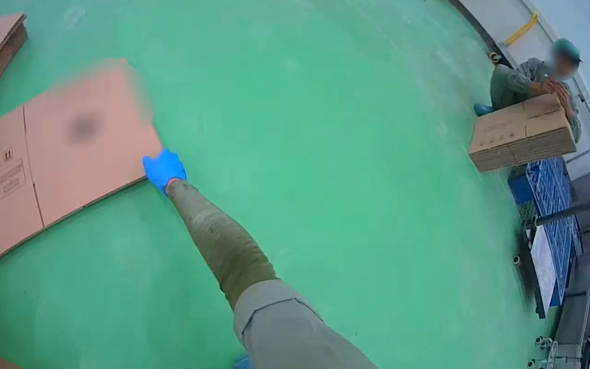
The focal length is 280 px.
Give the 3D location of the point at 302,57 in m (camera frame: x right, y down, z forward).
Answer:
(0.047, -0.609, 1.254)

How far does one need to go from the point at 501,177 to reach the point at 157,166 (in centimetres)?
181.1

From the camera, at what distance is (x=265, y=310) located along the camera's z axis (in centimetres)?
28.4

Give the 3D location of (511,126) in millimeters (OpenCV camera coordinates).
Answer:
(1127, -346, 1127)

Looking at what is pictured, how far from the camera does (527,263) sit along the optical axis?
1.24m

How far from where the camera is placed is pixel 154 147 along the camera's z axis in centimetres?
64.8

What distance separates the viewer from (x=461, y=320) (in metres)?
0.90

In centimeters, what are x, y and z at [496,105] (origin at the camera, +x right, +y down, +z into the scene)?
(128.6, -54.8, 140.7)

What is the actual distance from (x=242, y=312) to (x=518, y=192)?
1.95 metres

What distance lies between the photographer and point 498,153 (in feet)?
3.71

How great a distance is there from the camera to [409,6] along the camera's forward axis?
177.4 centimetres

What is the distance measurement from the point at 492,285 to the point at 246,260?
4.128 feet

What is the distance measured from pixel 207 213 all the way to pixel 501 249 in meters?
1.43

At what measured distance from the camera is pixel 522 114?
1.15 metres

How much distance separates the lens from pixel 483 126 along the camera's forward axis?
4.236ft

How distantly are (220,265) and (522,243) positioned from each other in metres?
1.74

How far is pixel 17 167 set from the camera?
0.46 metres

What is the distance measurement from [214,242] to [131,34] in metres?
1.08
